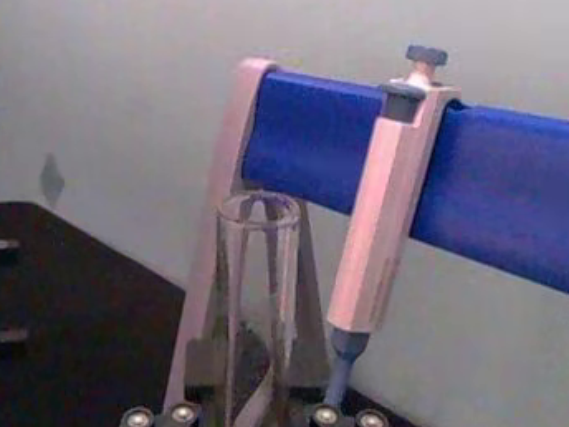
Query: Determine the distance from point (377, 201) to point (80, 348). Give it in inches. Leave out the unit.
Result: 14.6
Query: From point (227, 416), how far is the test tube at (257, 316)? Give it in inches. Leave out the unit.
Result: 0.9
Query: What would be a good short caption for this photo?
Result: Gripper holding a clear tube beside a pipette
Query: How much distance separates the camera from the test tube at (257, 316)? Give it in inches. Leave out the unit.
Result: 5.4
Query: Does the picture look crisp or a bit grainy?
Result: A bit grainy and soft
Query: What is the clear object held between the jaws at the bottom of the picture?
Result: A clear glass-like tube
